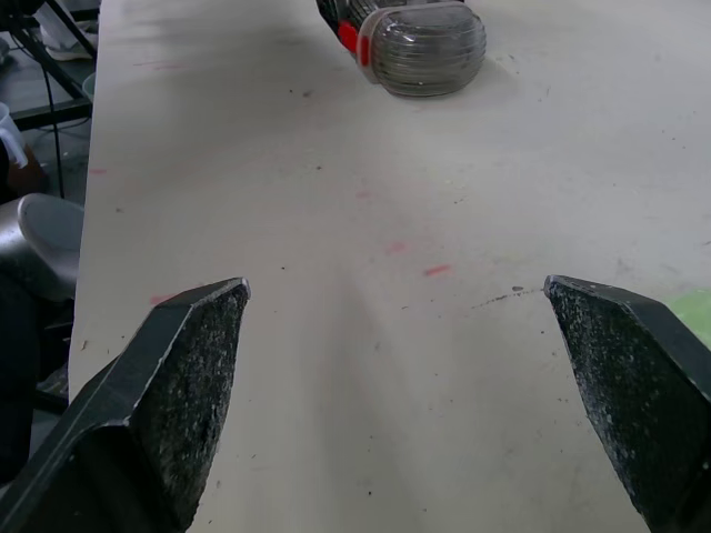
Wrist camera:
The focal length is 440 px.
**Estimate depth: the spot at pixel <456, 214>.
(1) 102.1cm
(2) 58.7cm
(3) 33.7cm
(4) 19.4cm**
4

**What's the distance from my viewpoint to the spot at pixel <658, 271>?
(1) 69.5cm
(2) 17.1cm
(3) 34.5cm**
2

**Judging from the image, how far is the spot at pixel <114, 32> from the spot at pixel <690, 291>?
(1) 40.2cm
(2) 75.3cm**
1

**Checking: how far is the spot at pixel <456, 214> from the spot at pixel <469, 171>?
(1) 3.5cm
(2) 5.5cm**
1

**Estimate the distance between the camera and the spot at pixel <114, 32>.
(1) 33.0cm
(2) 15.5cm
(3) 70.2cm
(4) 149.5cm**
1

